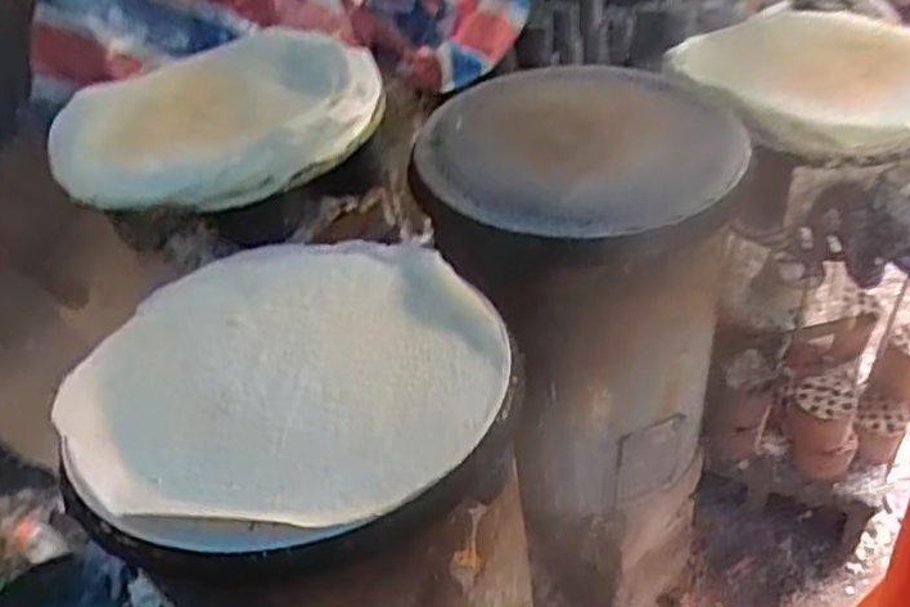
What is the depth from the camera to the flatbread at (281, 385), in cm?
70.3
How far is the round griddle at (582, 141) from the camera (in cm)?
91.4
